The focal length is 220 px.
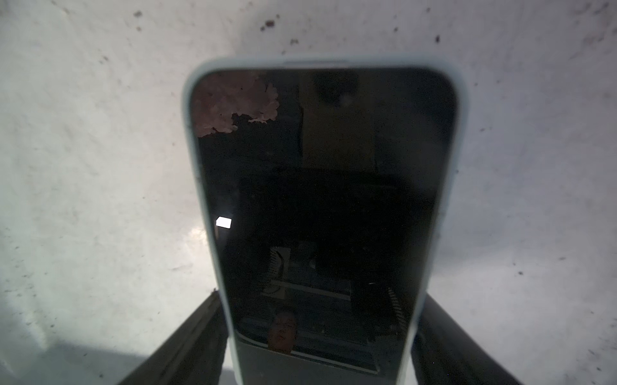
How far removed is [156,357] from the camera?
57 mm

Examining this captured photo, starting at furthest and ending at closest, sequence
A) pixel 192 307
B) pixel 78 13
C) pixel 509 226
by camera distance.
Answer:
1. pixel 192 307
2. pixel 509 226
3. pixel 78 13

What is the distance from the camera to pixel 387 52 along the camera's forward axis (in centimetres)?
6.9

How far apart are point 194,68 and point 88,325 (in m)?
0.138

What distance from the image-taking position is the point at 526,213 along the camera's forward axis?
8.6 centimetres

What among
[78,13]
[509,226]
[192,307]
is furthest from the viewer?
[192,307]

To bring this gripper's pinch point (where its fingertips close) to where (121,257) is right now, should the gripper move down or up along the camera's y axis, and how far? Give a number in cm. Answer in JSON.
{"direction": "up", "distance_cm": 2.0}

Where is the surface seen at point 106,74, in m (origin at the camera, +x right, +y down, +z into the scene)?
(-0.068, -0.035, 0.073)

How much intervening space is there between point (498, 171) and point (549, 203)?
0.026 m

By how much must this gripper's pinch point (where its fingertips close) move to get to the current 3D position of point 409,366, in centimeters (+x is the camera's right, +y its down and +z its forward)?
(4.4, 2.9, 0.9)

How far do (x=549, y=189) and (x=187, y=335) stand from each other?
0.443 ft

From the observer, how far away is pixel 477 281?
0.320 ft

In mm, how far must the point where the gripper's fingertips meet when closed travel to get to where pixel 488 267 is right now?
77

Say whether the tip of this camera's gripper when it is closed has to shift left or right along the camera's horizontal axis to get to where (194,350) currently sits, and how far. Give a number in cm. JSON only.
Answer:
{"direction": "left", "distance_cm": 3.7}

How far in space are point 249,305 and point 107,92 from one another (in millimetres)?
85

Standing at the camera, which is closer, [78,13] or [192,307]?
[78,13]

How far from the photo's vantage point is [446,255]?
0.093 m

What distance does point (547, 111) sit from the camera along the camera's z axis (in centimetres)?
7.3

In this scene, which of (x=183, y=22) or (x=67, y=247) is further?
(x=67, y=247)

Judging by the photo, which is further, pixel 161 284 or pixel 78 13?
pixel 161 284

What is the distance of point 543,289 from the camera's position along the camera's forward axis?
98mm

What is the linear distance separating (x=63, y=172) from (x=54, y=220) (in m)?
0.024

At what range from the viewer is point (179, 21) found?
6.7 centimetres

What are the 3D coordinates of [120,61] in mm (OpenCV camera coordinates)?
(-62, -38, 71)

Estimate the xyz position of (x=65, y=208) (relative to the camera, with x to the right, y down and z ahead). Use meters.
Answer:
(-0.102, 0.009, 0.090)

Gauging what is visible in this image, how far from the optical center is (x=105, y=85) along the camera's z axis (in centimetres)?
7.4

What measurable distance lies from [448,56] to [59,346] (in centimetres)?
22.5
